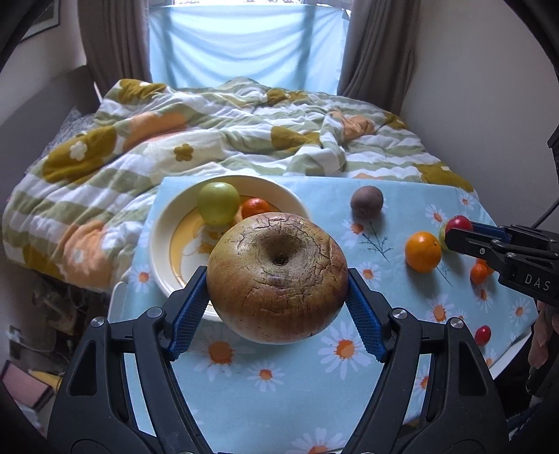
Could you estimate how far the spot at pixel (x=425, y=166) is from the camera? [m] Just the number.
0.675
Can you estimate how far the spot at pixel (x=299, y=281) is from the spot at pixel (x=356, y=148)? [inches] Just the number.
33.1
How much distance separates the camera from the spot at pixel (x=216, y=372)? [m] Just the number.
0.170
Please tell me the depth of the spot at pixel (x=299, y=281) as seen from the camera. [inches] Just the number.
3.3
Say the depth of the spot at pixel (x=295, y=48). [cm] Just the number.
112.1
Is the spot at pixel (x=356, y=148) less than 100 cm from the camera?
Yes.
